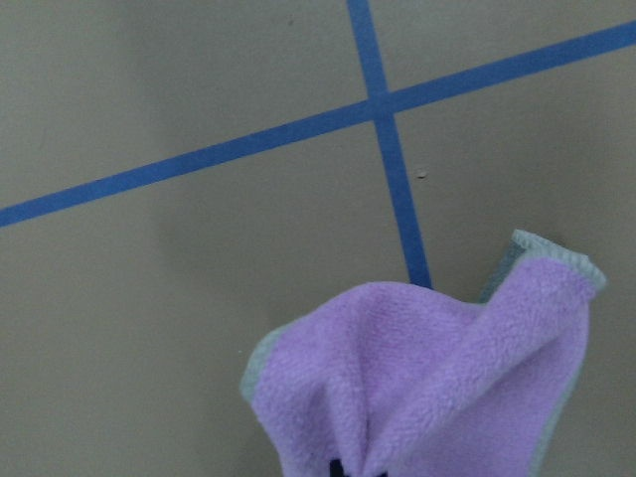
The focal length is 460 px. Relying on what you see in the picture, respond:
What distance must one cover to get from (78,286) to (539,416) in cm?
24.1

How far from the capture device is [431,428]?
0.154 metres

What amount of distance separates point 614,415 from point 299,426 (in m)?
0.159

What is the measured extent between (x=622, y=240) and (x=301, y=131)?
159 mm

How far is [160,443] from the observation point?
0.259 meters

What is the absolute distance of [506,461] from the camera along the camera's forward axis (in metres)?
0.185

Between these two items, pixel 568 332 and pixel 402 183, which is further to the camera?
pixel 402 183

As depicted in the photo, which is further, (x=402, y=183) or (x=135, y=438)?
(x=135, y=438)

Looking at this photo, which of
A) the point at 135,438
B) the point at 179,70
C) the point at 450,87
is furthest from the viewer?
the point at 135,438

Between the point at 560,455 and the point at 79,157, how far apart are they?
0.961 feet

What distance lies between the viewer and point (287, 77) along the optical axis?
22.9 centimetres

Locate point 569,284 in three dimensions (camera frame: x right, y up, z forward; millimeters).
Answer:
(89, -17, 162)

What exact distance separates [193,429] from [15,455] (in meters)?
0.118

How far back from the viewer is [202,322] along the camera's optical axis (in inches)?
9.78

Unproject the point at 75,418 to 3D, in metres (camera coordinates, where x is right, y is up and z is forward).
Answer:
(-0.142, -0.106, 0.267)

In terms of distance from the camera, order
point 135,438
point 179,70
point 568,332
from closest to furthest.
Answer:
point 568,332
point 179,70
point 135,438

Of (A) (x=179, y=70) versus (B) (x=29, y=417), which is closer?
(A) (x=179, y=70)

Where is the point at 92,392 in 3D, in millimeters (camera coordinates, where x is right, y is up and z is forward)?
(-130, -89, 264)

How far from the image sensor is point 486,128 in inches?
8.49

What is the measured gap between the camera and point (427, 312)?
189 mm

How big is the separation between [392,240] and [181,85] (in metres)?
0.135

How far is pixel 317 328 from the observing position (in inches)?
6.96

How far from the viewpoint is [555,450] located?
22.2 centimetres
